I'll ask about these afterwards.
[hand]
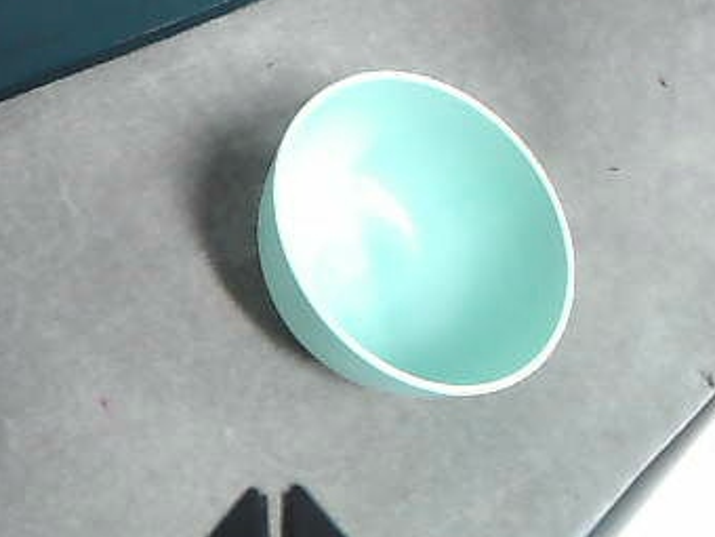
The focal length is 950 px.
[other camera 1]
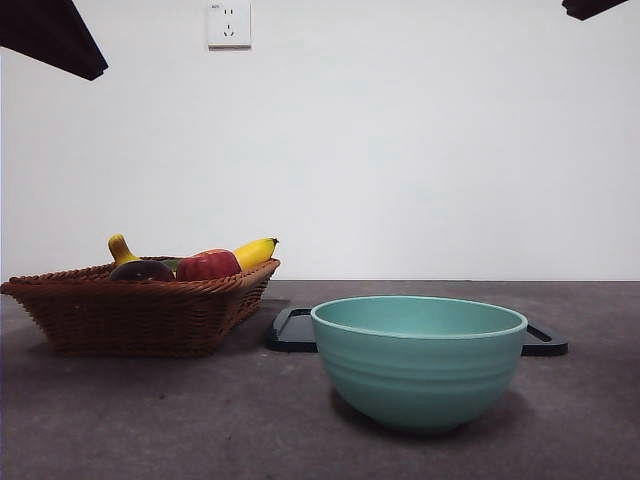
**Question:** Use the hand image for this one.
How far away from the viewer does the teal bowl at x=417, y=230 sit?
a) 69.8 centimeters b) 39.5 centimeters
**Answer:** b

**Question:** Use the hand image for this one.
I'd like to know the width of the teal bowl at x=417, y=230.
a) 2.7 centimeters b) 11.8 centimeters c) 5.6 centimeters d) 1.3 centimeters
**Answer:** b

